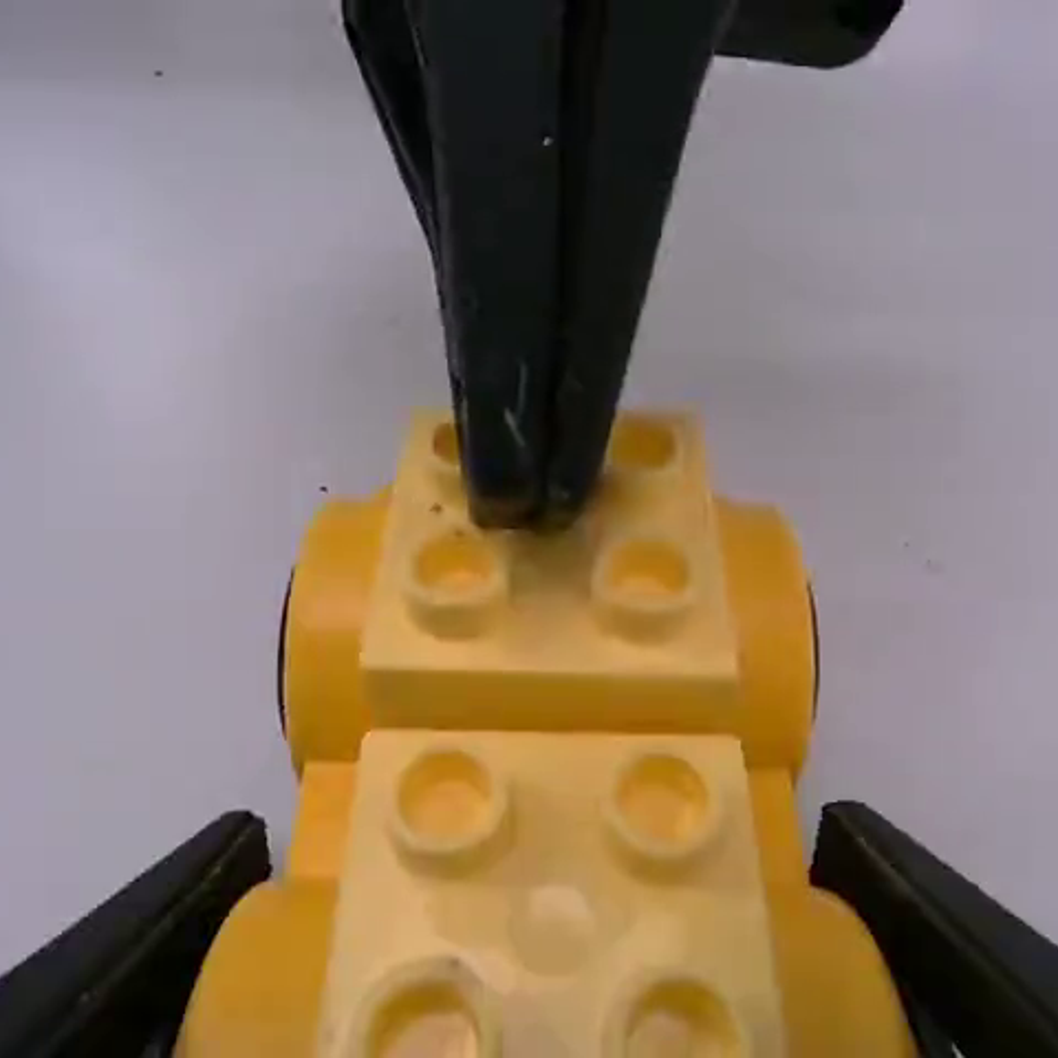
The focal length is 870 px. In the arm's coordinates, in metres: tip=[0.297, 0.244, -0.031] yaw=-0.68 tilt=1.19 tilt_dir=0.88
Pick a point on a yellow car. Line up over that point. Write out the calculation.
Yellow car: at (549, 686)
Spot straight below the gripper: (546, 856)
Error right in the picture ≈ -0.001 m
Error up in the picture ≈ 0.002 m
Picture right, in the arm's axes = (cos(yaw), sin(yaw)) = (cos(-0.68), sin(-0.68)) = (0.778, -0.629)
Picture up, in the arm's axes = (-sin(yaw), cos(yaw)) = (0.629, 0.778)
Move = error right × picture right + error up × picture up = -0.001 × (0.778, -0.629) + 0.002 × (0.629, 0.778) = (0.000, 0.002) m
Target = tip + move = (0.297, 0.244) + (0.000, 0.002) = (0.297, 0.246) m
Distance to move = √(0.000² + 0.002²) = 0.002 m
Lined up already (within 0.02 m)? 0.002 < 0.02, so yes
